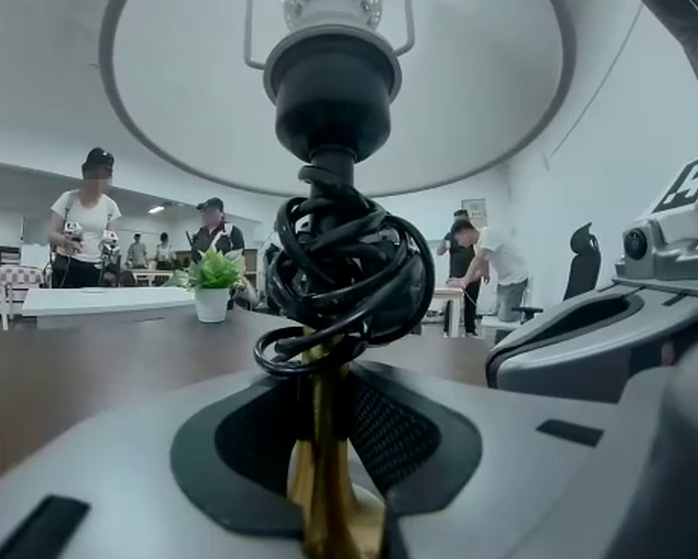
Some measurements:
which one is more distant the black socket at [334, 81] or the point at [493, 246] the point at [493, 246]
which one is more distant the point at [381, 240] or the point at [141, 316] the point at [141, 316]
which one is more distant the point at [490, 255] or the point at [138, 377] the point at [490, 255]
which one is more distant the point at [123, 146] or the point at [395, 230] the point at [123, 146]
How far are the black socket at [334, 81] and the point at [381, 240] from each other? 8.0 cm
What's the as-the-crow-flies distance from the point at [138, 377] to the point at [141, 316]? 52.3 cm
